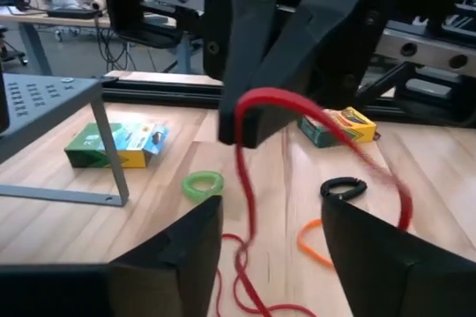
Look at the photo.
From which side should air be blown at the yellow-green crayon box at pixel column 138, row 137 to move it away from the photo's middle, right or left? Right
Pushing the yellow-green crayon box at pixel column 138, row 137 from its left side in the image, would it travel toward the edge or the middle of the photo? The middle
